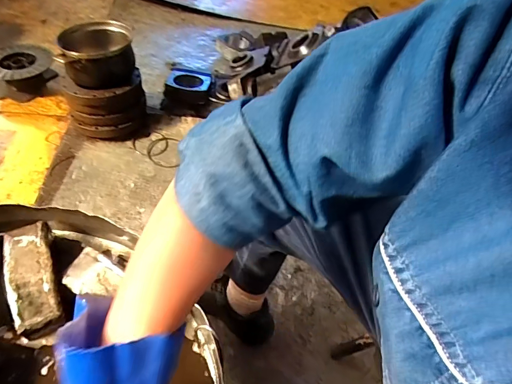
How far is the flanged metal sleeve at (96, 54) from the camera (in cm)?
116.7
